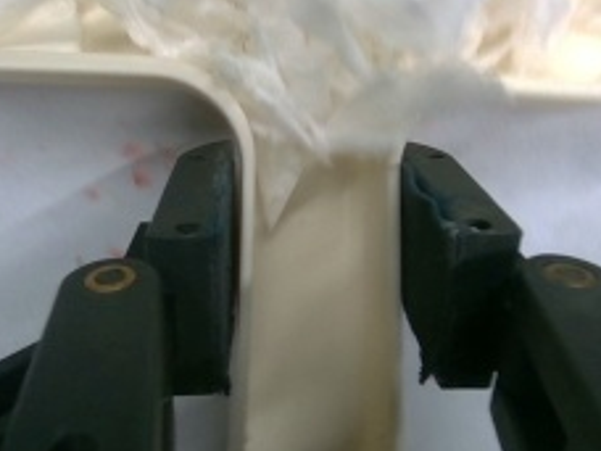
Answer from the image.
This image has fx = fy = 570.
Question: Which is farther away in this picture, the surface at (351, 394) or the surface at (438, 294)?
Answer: the surface at (351, 394)

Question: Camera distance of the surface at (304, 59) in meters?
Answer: 0.084m

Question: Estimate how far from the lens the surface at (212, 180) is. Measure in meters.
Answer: 0.080m

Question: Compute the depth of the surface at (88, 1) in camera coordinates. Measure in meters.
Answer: 0.084m

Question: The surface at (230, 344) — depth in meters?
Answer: 0.079m

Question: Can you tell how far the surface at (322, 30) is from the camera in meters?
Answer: 0.083m

